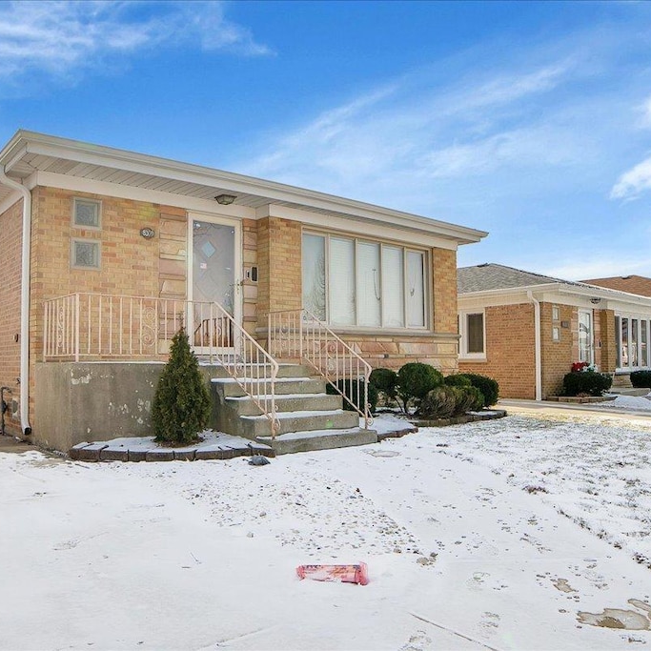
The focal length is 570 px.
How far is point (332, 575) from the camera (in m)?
2.955
